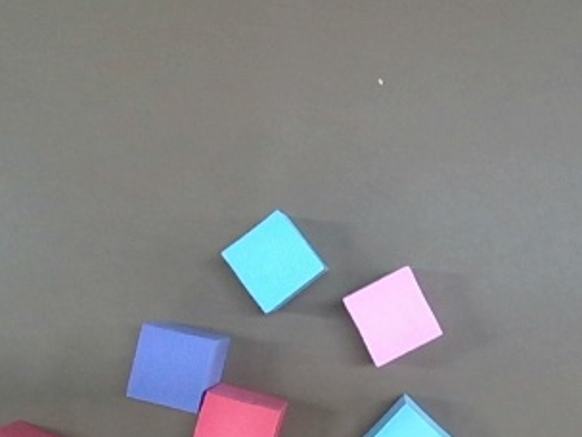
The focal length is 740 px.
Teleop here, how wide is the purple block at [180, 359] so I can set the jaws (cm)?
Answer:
Roughly 7.1 centimeters.
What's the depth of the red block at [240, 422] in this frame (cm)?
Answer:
I'd estimate 59.1 centimeters.
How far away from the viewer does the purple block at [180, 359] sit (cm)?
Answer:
59.1 centimeters, roughly.
